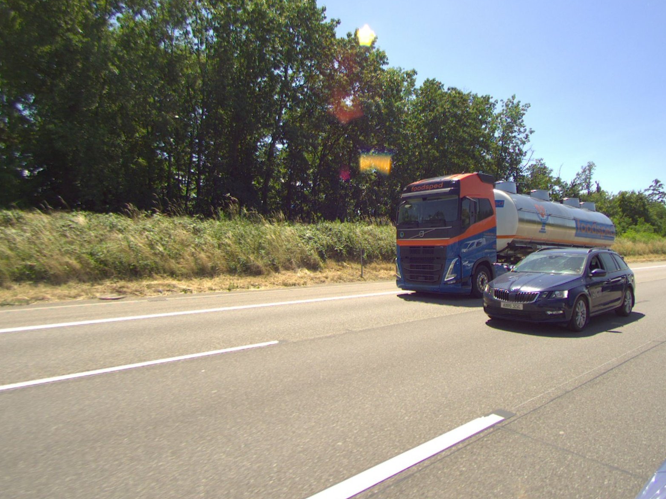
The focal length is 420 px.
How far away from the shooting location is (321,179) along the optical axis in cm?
3924

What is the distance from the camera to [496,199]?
42.7 feet

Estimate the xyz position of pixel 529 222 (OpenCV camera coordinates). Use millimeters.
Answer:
(6609, -872, 14102)

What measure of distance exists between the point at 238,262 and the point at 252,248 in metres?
1.09

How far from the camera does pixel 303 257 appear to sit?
18.2 meters

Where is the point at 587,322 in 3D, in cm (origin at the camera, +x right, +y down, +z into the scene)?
(454, 125, 749)

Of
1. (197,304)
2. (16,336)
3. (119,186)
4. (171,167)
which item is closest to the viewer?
(16,336)

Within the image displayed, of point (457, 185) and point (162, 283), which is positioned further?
point (162, 283)

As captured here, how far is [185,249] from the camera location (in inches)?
604

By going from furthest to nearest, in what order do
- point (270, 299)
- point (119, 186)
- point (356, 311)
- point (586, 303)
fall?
point (119, 186)
point (270, 299)
point (356, 311)
point (586, 303)

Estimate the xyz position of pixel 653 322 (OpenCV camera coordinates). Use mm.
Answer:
(6194, 1355, 8056)

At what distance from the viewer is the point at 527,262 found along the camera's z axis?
9236 millimetres

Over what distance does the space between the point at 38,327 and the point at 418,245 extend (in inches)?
381

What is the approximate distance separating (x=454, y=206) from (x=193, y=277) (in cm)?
922

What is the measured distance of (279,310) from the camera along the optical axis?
32.3ft

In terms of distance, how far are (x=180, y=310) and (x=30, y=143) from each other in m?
19.1

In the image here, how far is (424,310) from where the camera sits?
9.70 m

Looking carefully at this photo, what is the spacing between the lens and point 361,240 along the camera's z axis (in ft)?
69.1

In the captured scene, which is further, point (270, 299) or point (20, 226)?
point (20, 226)

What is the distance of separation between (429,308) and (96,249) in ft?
33.7

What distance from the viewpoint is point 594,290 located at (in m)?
7.73

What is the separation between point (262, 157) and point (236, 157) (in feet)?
20.3

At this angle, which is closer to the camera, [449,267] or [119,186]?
[449,267]
